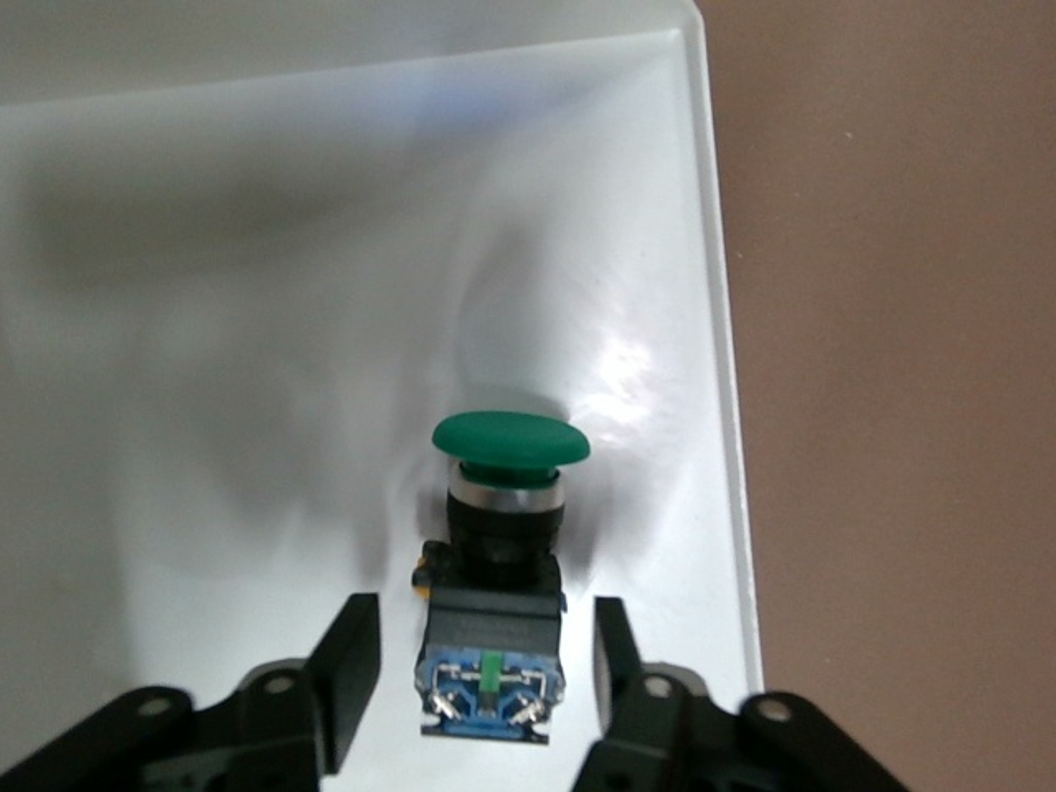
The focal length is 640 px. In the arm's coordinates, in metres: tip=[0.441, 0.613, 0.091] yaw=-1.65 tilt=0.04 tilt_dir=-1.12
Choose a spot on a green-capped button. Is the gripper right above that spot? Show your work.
Green-capped button: at (494, 563)
Spot straight below the gripper: (490, 630)
Offset right in the picture ≈ 0.001 m
Offset up in the picture ≈ 0.020 m
Picture right, in the arm's axes = (cos(yaw), sin(yaw)) = (cos(-1.65), sin(-1.65)) = (-0.079, -0.997)
Picture up, in the arm's axes = (-sin(yaw), cos(yaw)) = (0.997, -0.079)
Move = offset right · picture right + offset up · picture up = 0.001 · (-0.079, -0.997) + 0.020 · (0.997, -0.079) = (0.020, -0.003) m
New position = tip + move = (0.441, 0.613) + (0.020, -0.003) = (0.461, 0.610) m
Length of the move = √(0.020² + (-0.003)²) = 0.02022 m
Lined up (within 0.02 m)? 0.02022 ≥ 0.02, so no
